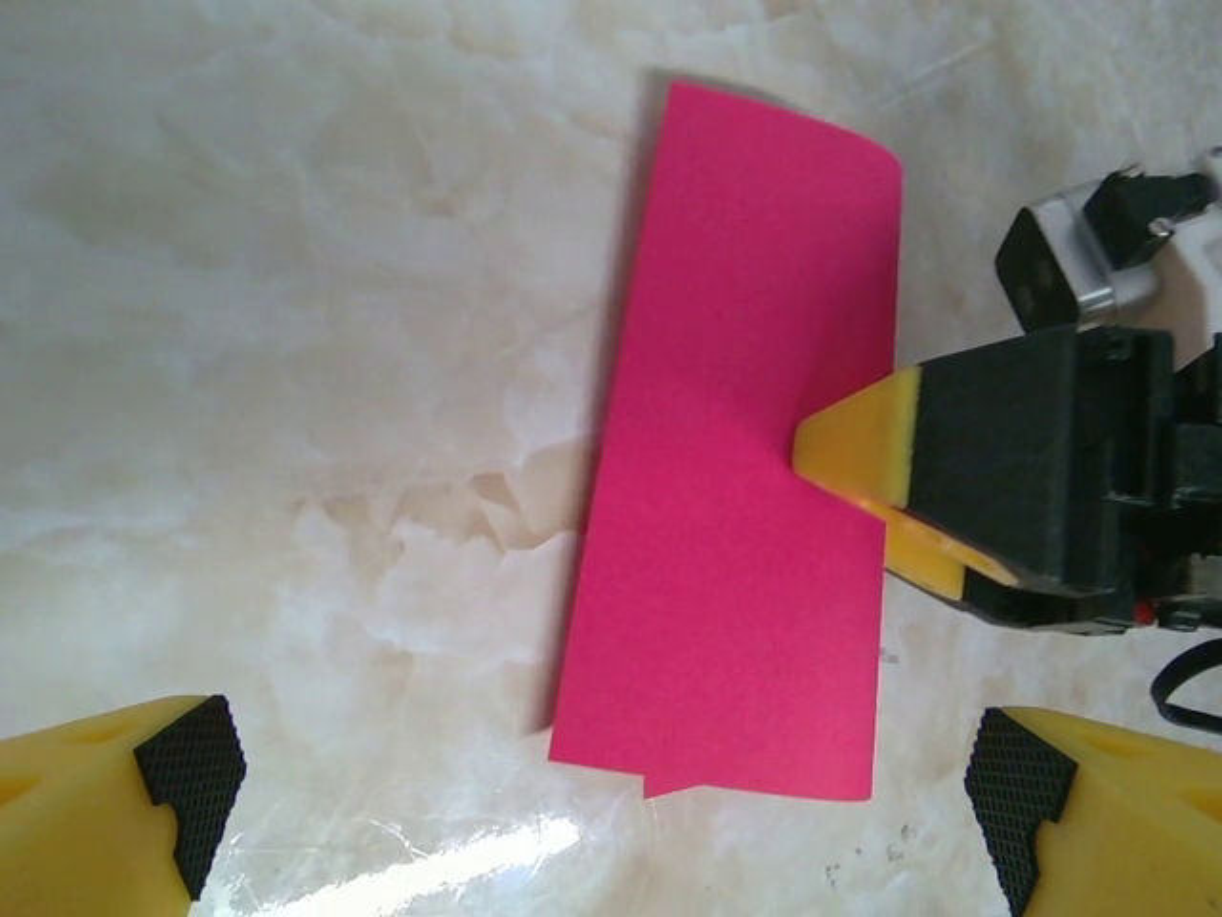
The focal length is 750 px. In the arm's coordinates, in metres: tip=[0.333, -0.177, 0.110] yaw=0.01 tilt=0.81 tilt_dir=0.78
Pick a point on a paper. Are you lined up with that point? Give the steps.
Paper: pixel (722, 650)
Going straight down, the gripper lands at: (350, 640)
Gap right in the picture ≈ 0.099 m
Gap up in the picture ≈ -0.008 m
Picture right, in the arm's axes = (cos(yaw), sin(yaw)) = (cos(0.01), sin(0.01)) = (1.000, 0.010)
Picture up, in the arm's axes = (-sin(yaw), cos(yaw)) = (-0.010, 1.000)
Move = gap right × picture right + gap up × picture up = 0.099 × (1.000, 0.010) + (-0.008) × (-0.010, 1.000) = (0.099, -0.007) m
New position = tip + move = (0.333, -0.177) + (0.099, -0.007) = (0.432, -0.184) m
Length of the move = √(0.099² + (-0.007)²) = 0.099 m
Lined up (within 0.02 m)? 0.099 ≥ 0.02, so no
